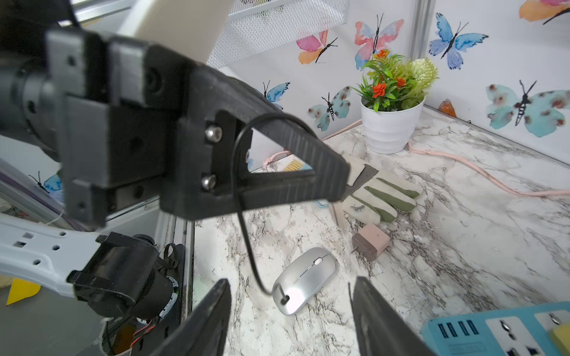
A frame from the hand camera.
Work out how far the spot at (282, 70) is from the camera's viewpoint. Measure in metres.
0.518
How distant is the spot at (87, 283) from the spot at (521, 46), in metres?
0.798
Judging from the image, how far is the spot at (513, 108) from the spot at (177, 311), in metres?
0.765
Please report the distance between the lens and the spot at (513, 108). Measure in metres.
0.431
